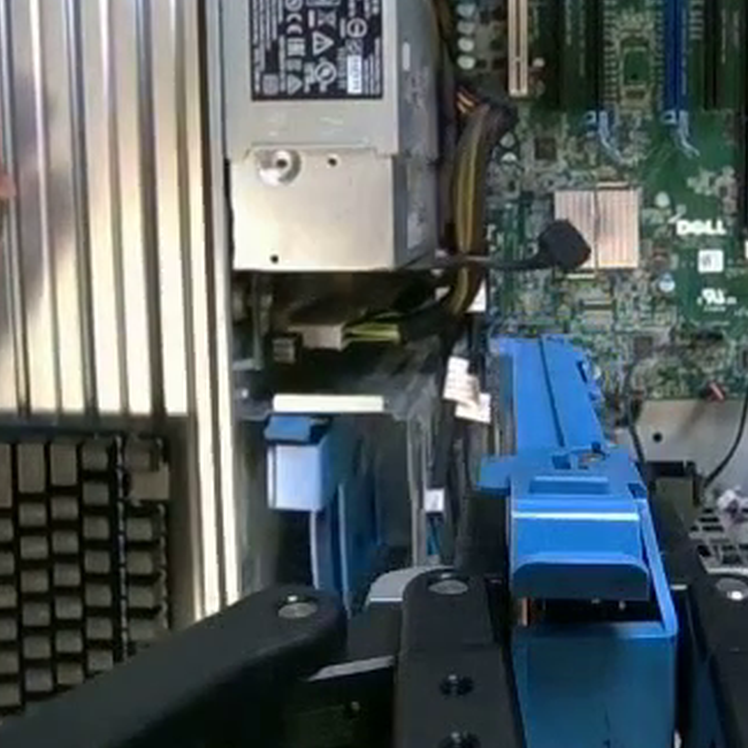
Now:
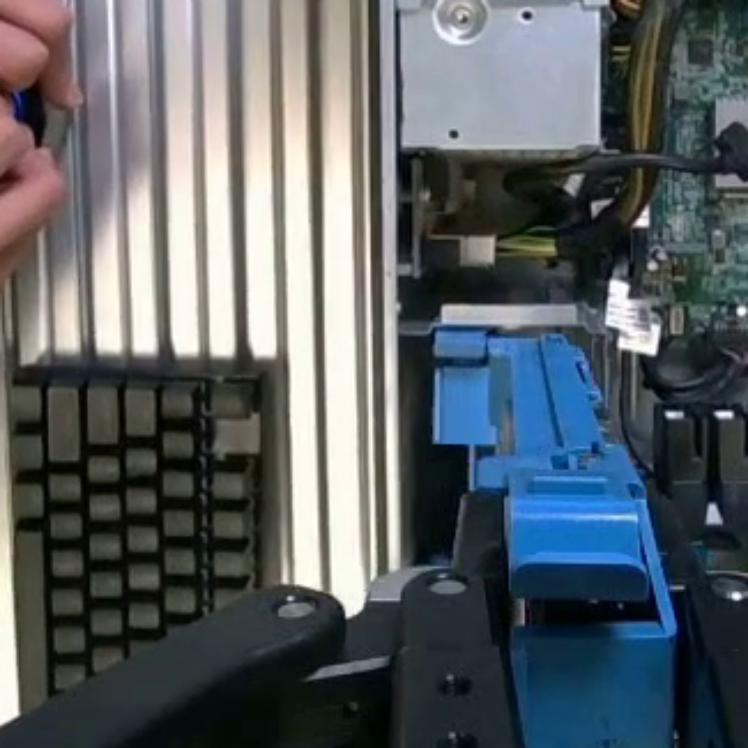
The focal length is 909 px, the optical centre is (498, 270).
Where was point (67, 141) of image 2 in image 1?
[3, 228]
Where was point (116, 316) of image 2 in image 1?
[48, 379]
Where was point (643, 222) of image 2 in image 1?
[477, 307]
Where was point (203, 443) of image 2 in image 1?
[120, 490]
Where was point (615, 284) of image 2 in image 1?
[455, 361]
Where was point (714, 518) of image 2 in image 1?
hidden
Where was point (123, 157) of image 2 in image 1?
[51, 240]
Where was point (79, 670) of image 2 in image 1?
[14, 688]
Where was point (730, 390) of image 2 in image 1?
hidden
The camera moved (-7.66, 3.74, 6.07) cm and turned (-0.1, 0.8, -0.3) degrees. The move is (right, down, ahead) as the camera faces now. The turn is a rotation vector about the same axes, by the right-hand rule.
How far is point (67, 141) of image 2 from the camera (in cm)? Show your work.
Same point in image 1: (3, 228)
Lens distortion: small
With the camera's turn undone = (3, 228) rotated by (0.1, -0.8, 0.3) degrees = (-13, 223)
Parallax in y = 223 − 141 = 82 px
Pixels from centre = 223 − 270 = -47 px
Depth = (focal length × move down − pixels from centre × move ahead) / parallax = (909 × 3.74 − (-47) × 6.07) / 82 = (3399.66 − (-285.29)) / 82 = 3684.95 / 82 = 44.9 cm
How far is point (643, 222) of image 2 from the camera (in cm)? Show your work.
Same point in image 1: (477, 307)
Lens distortion: small
With the camera's turn undone = (477, 307) rotated by (0.1, -0.8, 0.3) degrees = (464, 305)
Parallax in x = 464 − 643 = -179 px
Pixels from centre = 464 − 498 = -34 px
Depth = (focal length × move right − pixels from centre × move ahead) / parallax = (909 × (-7.66) − (-34) × 6.07) / (-179) = (-6962.94 − (-206.38)) / (-179) = -6756.56 / (-179) = 37.7 cm
